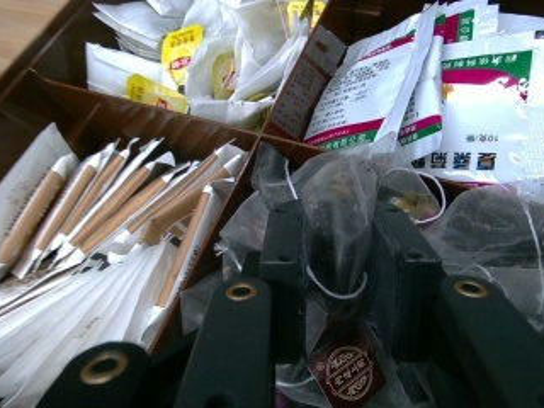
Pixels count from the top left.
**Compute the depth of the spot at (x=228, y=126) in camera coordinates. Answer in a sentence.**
In this image, the depth of the spot at (x=228, y=126) is roughly 15.3cm.

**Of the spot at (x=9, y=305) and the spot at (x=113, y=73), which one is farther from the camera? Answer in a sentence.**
Between the spot at (x=9, y=305) and the spot at (x=113, y=73), the one that lies farther from the camera is the spot at (x=113, y=73).

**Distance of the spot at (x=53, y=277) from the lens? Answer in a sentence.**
Looking through the camera, the spot at (x=53, y=277) is about 15.1cm away.

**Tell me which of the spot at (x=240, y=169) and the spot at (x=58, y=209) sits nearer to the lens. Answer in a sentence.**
The spot at (x=240, y=169) and the spot at (x=58, y=209) differ in depth, and the closer of them is the spot at (x=240, y=169).

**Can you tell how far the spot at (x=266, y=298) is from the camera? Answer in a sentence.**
In camera coordinates, the spot at (x=266, y=298) has a depth of 6.8cm.

